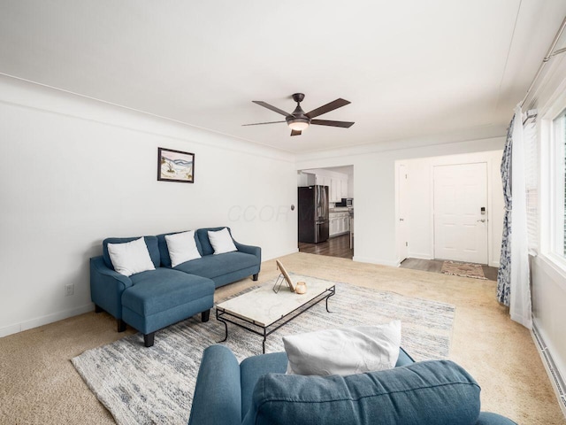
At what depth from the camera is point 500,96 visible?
298cm

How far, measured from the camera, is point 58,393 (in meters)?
1.75

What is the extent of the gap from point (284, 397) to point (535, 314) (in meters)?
3.33

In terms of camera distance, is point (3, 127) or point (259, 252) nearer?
point (3, 127)

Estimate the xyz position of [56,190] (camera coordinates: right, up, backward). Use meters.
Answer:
(-2.50, 0.24, -2.85)

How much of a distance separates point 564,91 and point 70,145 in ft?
15.2

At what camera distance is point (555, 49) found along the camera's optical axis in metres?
2.02

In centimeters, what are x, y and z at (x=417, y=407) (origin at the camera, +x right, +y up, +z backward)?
(31, -45, -60)

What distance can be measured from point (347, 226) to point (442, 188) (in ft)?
14.2

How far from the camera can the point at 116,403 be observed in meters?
1.65

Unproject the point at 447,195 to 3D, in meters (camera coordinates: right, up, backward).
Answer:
(3.46, 0.36, -5.45)

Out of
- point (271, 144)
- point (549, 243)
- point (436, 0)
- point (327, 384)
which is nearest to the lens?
point (327, 384)

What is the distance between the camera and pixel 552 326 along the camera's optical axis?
7.00ft

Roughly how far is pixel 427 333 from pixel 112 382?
272 centimetres

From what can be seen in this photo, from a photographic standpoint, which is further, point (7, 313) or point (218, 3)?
point (7, 313)

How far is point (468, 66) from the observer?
233 centimetres

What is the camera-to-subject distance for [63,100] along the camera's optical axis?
2875 millimetres

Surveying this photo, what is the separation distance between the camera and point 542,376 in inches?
74.9

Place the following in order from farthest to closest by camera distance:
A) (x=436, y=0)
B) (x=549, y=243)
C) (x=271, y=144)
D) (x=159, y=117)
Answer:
1. (x=271, y=144)
2. (x=159, y=117)
3. (x=549, y=243)
4. (x=436, y=0)

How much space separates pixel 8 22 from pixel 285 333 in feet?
10.4

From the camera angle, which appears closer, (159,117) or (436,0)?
(436,0)

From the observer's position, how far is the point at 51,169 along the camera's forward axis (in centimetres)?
282

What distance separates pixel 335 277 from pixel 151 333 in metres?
2.90
